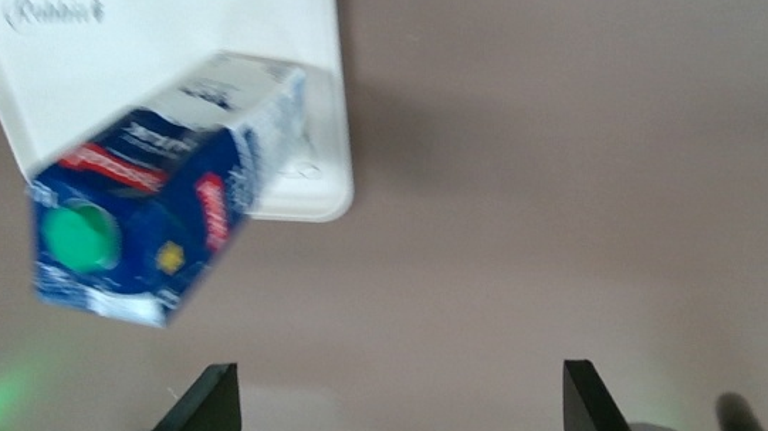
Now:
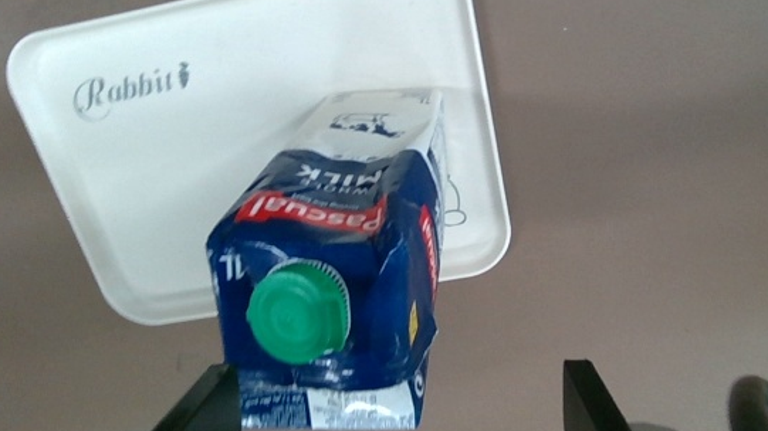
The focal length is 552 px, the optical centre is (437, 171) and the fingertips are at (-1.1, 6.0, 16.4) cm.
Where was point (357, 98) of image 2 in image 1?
[229, 64]
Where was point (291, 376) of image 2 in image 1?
[78, 278]
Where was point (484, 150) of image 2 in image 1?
[336, 123]
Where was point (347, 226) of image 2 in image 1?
[136, 183]
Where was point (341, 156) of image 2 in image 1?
[176, 121]
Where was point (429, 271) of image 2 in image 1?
[208, 223]
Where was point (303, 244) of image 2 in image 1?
[93, 192]
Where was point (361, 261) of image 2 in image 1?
[128, 212]
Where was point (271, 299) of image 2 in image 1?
[61, 226]
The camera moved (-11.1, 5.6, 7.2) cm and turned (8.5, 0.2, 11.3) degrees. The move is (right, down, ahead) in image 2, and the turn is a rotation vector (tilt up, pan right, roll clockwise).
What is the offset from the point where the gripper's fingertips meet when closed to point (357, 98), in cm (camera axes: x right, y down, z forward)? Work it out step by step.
Match in image 1: (229, 64)
Lens distortion: small
Without the rotation = (229, 64) rotated by (-8.5, -0.2, -11.3) degrees = (221, 189)
Disparity in x = 221 - 357 = -136 px
Pixels from centre = 221 - 437 = -216 px
Depth = (focal length * move right - pixels from centre * move ahead) / disparity = (552 * (-11.1) - (-216) * 7.2) / (-136) = (-6127.2 - (-1555.2)) / (-136) = -4572 / (-136) = 33.6 cm
Right of the camera = (x - centre x) * depth / focal length = (357 - 437) * 33.6 / 552 = -4.9 cm
Down from the camera = (y - centre y) * depth / focal length = (98 - 171) * 33.6 / 552 = -4.4 cm
From the fingertips = (right, down, depth) - fingertips = (-4.9, -4.4, 33.6) - (-1.1, 6.0, 16.4) = (-3.8, -10.4, 17.2) cm
If I closed now, would that point be between the fingertips? no
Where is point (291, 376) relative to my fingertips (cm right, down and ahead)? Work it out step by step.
Match in image 1: (78, 278)
Lens distortion: small
Without the rotation = (78, 278) rotated by (-8.5, -0.2, -11.3) degrees = (95, 440)
Disparity in x = 95 - 291 = -196 px
Pixels from centre = 95 - 437 = -342 px
Depth = (focal length * move right - pixels from centre * move ahead) / disparity = (552 * (-11.1) - (-342) * 7.2) / (-196) = (-6127.2 - (-2462.4)) / (-196) = -3664.8 / (-196) = 18.7 cm
Right of the camera = (x - centre x) * depth / focal length = (291 - 437) * 18.7 / 552 = -4.9 cm
Down from the camera = (y - centre y) * depth / focal length = (376 - 171) * 18.7 / 552 = 6.9 cm
From the fingertips = (right, down, depth) - fingertips = (-4.9, 6.9, 18.7) - (-1.1, 6.0, 16.4) = (-3.8, 0.9, 2.3) cm
If I closed now, would that point be between the fingertips? no
